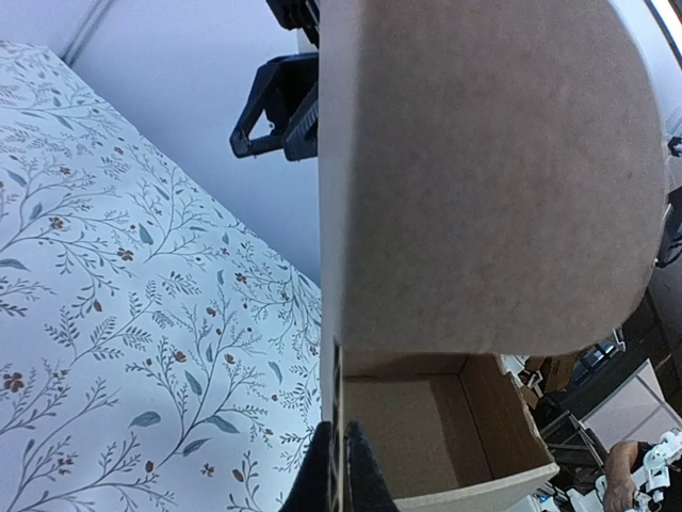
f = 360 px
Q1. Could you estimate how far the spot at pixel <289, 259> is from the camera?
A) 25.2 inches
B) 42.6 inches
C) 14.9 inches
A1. A) 25.2 inches

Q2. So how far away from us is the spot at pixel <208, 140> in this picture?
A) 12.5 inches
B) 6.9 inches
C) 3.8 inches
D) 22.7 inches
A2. D) 22.7 inches

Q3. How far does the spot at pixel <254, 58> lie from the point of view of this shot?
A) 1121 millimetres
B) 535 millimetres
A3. B) 535 millimetres

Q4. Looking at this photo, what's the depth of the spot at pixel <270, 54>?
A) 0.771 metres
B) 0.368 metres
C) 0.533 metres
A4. C) 0.533 metres

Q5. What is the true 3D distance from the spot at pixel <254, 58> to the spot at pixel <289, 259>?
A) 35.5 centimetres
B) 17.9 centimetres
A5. A) 35.5 centimetres

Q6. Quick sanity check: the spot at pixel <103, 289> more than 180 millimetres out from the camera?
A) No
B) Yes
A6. B) Yes

